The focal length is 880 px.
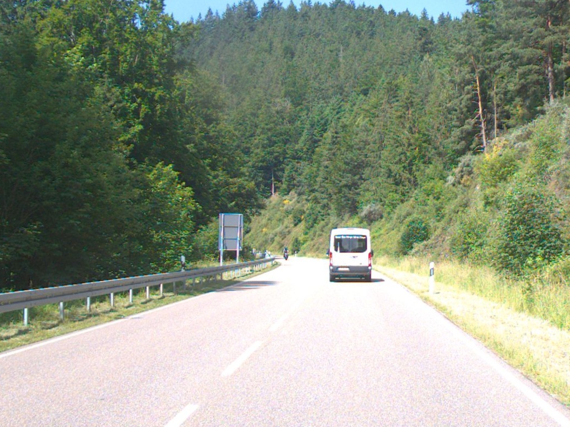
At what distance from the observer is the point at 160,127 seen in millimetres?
75340

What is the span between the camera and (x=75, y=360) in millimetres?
12651

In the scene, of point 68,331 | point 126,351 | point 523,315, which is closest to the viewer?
point 126,351

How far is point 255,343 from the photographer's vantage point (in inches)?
571

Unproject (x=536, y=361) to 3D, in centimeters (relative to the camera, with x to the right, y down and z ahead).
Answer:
(337, 190, 1155)

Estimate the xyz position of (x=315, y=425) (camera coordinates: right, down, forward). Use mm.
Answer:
(263, 1775, 7713)

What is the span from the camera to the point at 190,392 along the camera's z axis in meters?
9.53

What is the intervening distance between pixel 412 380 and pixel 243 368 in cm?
235

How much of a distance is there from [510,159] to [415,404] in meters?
53.2

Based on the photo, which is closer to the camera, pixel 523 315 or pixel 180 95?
pixel 523 315

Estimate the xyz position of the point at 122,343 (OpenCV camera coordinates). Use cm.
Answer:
(-266, 205, 1485)

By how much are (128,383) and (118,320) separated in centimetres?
986

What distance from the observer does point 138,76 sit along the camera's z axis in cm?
7154

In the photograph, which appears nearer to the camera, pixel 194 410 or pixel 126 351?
pixel 194 410

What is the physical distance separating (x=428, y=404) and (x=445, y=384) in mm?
1433

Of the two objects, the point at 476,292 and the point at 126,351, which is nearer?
the point at 126,351

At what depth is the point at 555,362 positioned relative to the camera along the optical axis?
11.2 m

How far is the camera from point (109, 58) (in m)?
69.8

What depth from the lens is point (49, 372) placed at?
37.1 feet

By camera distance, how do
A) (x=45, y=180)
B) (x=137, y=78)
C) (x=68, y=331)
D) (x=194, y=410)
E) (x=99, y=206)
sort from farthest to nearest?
(x=137, y=78)
(x=99, y=206)
(x=45, y=180)
(x=68, y=331)
(x=194, y=410)

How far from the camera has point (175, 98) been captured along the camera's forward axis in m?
73.3

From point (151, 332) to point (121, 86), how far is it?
187 ft

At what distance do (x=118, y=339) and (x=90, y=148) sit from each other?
18.9m
